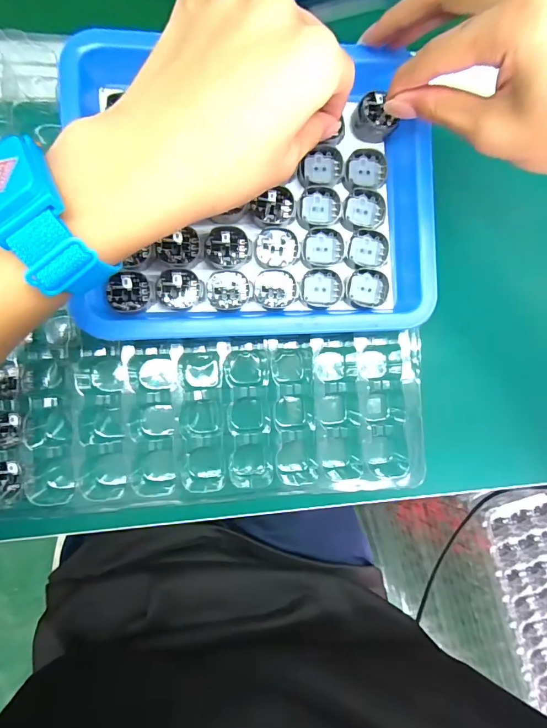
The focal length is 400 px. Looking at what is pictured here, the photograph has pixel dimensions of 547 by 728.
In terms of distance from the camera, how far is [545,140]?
7.45 inches

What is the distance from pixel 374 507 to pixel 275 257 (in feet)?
2.443

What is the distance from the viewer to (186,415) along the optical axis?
0.279 metres

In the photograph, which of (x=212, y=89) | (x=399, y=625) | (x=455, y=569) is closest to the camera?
(x=212, y=89)

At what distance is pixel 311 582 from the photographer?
33.7 centimetres

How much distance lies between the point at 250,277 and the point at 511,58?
16.4 centimetres

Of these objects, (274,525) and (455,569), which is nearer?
(274,525)

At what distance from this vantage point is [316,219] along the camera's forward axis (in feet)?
0.852

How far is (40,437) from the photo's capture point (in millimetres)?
264

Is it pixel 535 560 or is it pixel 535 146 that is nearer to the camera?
pixel 535 146

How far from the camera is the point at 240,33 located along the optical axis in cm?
15.6

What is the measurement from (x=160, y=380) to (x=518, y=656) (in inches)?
20.16

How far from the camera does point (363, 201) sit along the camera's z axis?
10.36 inches

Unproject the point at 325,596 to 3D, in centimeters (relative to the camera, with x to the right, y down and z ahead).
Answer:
(4.3, 19.1, 32.7)

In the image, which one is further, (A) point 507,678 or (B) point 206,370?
(A) point 507,678

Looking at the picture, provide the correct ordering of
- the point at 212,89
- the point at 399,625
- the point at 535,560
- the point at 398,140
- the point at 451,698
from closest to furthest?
the point at 212,89 < the point at 451,698 < the point at 398,140 < the point at 399,625 < the point at 535,560

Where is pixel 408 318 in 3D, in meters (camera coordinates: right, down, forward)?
(0.085, -0.029, 0.251)

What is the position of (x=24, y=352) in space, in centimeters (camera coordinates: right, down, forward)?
(-16.2, -0.8, 26.0)

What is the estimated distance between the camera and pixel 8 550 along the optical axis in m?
0.943

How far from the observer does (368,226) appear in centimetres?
26.4

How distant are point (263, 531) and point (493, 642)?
36.2 centimetres

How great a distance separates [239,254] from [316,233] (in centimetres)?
5.3

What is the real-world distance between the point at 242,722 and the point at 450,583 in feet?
1.555
